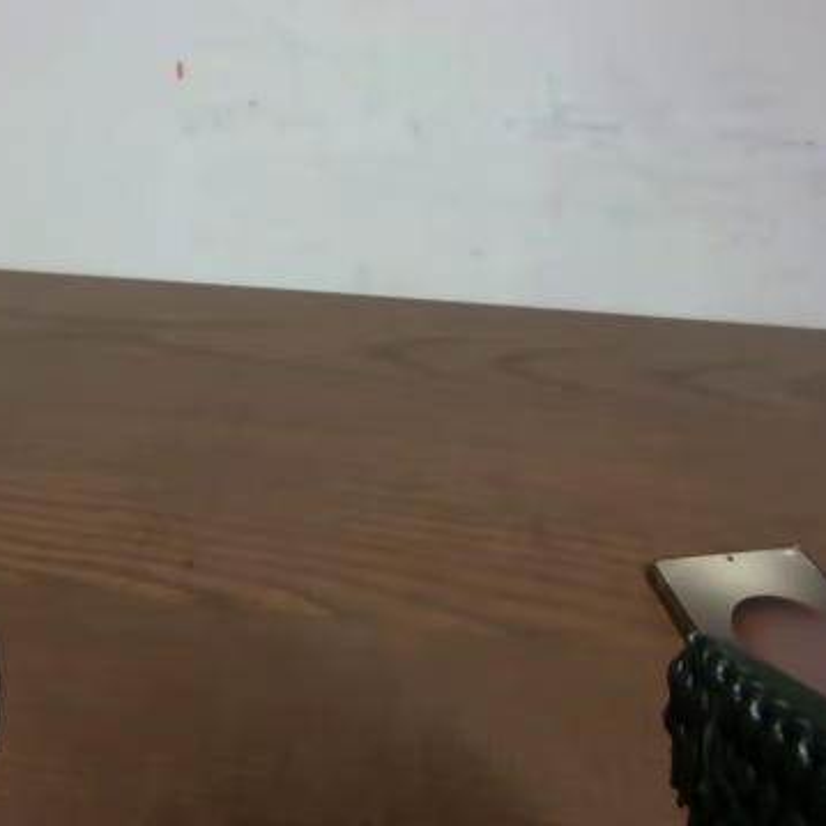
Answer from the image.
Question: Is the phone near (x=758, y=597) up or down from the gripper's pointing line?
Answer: Down.

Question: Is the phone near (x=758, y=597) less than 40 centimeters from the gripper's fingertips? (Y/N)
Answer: Y.

